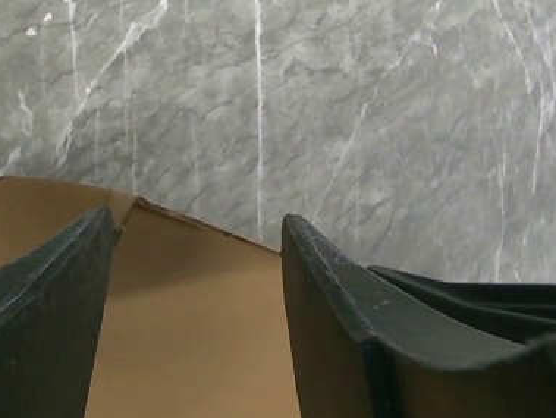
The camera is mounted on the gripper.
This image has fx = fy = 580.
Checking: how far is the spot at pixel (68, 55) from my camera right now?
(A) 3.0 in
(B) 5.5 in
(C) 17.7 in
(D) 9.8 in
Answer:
(D) 9.8 in
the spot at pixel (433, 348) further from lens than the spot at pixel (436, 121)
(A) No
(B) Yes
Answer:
(A) No
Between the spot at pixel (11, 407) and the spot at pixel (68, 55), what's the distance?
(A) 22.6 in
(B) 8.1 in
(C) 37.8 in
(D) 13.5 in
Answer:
(B) 8.1 in
